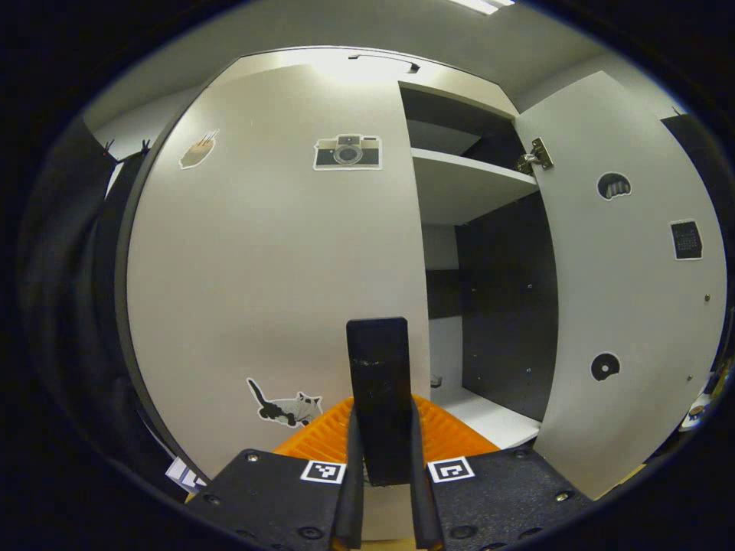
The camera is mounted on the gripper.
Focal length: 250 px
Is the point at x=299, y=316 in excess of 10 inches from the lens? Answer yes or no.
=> No.
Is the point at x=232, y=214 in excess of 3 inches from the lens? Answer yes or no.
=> Yes.
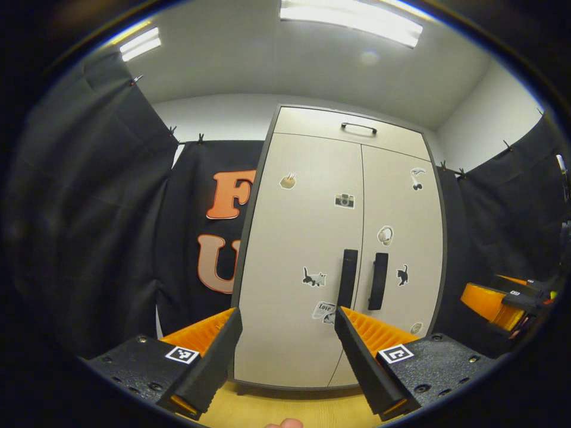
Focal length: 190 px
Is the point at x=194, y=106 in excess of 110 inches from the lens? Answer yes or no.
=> No.
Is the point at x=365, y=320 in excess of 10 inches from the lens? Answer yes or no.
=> No.
